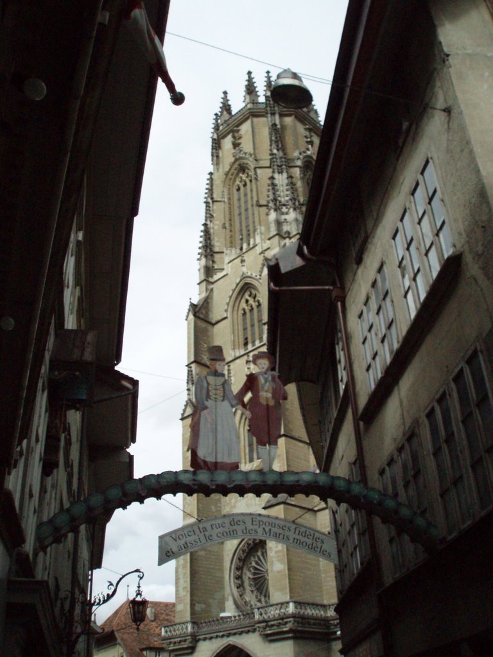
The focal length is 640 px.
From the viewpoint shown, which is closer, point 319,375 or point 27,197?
point 27,197

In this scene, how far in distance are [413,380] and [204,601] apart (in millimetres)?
31026

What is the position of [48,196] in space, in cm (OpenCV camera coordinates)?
(-132, -88, 424)

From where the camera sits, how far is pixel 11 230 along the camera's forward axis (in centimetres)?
439

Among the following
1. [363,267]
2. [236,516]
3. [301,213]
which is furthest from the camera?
[301,213]

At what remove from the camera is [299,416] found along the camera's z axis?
1481 inches

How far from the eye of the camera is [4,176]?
4020 millimetres

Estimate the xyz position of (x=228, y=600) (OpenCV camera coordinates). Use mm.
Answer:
(-1013, 15085, 35281)

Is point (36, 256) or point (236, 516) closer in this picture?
point (36, 256)

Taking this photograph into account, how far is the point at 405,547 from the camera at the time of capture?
7855 millimetres

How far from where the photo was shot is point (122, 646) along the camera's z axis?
3856 cm

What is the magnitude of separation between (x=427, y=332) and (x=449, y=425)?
110 centimetres

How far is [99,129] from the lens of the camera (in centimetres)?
1055

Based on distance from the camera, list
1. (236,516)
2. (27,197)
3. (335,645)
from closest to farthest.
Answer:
1. (27,197)
2. (236,516)
3. (335,645)

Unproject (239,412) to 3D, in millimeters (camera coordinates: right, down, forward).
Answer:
(-475, 5426, 40969)

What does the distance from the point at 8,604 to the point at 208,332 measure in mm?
40825

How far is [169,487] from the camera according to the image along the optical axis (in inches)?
301

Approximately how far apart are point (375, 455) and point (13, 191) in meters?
6.77

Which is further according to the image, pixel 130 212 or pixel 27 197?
pixel 130 212

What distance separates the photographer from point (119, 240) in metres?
13.4

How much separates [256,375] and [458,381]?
3.81 metres

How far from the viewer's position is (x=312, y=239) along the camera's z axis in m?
11.5

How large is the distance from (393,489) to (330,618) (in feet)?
84.2
